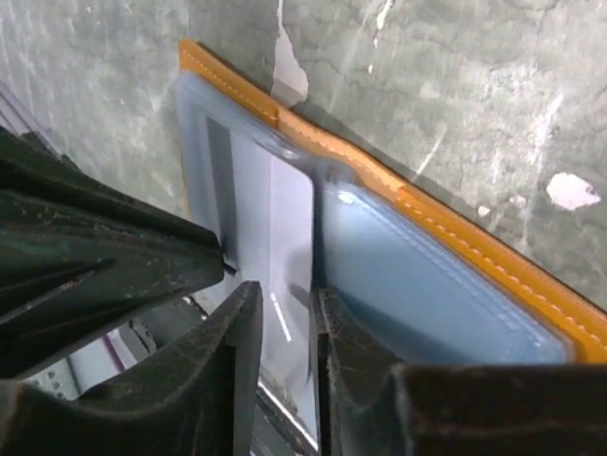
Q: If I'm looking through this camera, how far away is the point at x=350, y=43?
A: 119 mm
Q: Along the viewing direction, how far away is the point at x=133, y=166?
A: 267 mm
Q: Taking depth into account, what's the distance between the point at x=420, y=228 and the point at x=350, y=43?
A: 45 mm
